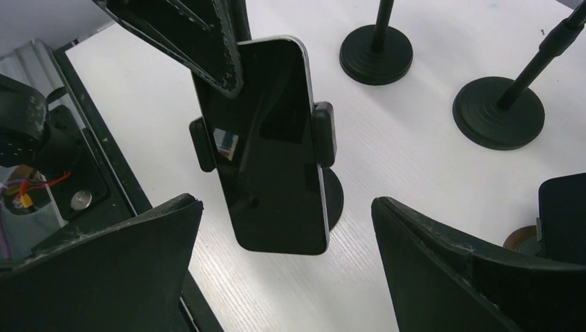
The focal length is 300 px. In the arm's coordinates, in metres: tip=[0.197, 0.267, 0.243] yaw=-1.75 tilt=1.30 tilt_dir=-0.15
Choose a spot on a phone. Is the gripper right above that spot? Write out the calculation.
Phone: at (257, 122)
Spot straight below the gripper: (297, 228)
Error right in the image ≈ -0.019 m
Error up in the image ≈ 0.053 m
Image right, in the arm's axes = (cos(yaw), sin(yaw)) = (cos(-1.75), sin(-1.75)) = (-0.178, -0.984)
Image up, in the arm's axes = (-sin(yaw), cos(yaw)) = (0.984, -0.178)
Move = error right × image right + error up × image up = -0.019 × (-0.178, -0.984) + 0.053 × (0.984, -0.178) = (0.056, 0.009) m
Target = tip + move = (0.197, 0.267) + (0.056, 0.009) = (0.253, 0.276) m
Distance to move = √(0.056² + 0.009²) = 0.057 m
Lined up (within 0.02 m)? 0.057 ≥ 0.02, so no
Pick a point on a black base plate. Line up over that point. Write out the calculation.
Black base plate: at (499, 129)
Spot straight below the gripper: (297, 228)
Error right in the image ≈ 0.253 m
Error up in the image ≈ 0.160 m
Image right, in the arm's axes = (cos(yaw), sin(yaw)) = (cos(-1.75), sin(-1.75)) = (-0.178, -0.984)
Image up, in the arm's axes = (-sin(yaw), cos(yaw)) = (0.984, -0.178)
Move = error right × image right + error up × image up = 0.253 × (-0.178, -0.984) + 0.160 × (0.984, -0.178) = (0.112, -0.277) m
Target = tip + move = (0.197, 0.267) + (0.112, -0.277) = (0.309, -0.010) m
Distance to move = √(0.112² + (-0.277)²) = 0.299 m
Already lined up (within 0.02 m)? 0.299 ≥ 0.02, so no
